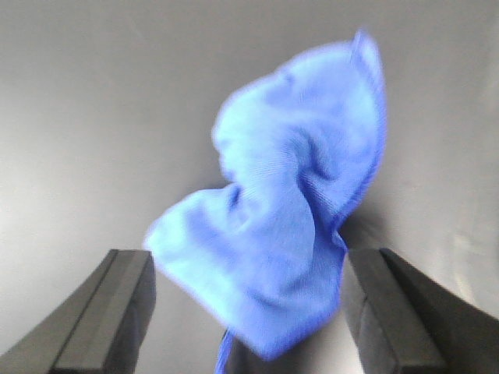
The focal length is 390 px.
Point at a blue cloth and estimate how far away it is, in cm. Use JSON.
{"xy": [255, 248], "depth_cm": 22.1}
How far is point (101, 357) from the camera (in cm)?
7.1
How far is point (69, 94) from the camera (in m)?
0.280
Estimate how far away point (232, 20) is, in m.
0.259
